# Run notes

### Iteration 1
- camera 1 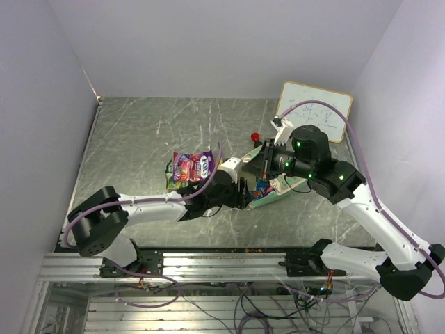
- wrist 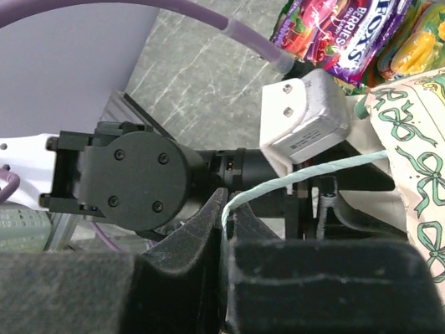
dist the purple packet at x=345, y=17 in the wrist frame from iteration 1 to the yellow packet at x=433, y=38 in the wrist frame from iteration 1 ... 10 cm
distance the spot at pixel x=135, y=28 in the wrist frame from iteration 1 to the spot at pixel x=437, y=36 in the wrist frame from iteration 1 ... 61 cm

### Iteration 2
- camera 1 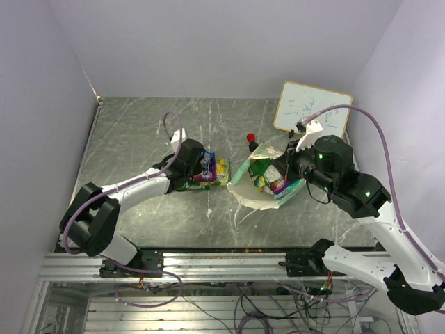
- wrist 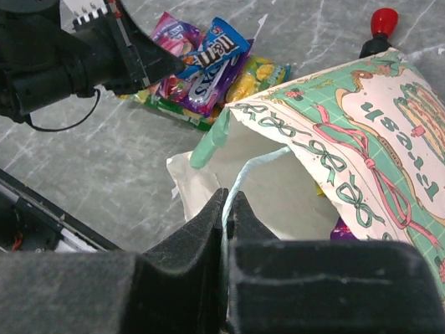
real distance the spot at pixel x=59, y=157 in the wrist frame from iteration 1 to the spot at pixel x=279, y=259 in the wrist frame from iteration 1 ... 26 cm
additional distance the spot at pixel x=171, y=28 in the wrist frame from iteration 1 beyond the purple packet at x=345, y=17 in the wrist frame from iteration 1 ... 30 cm
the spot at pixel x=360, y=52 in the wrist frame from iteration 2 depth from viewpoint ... 46 cm
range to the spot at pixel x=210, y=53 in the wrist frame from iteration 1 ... 60 cm
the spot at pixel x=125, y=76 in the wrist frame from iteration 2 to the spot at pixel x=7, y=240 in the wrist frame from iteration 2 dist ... 38 cm
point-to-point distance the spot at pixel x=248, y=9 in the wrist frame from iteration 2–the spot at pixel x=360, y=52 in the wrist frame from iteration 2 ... 20 cm
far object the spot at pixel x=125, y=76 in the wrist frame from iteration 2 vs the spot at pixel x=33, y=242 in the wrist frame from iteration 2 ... The spot at pixel x=33, y=242 in the wrist frame from iteration 2
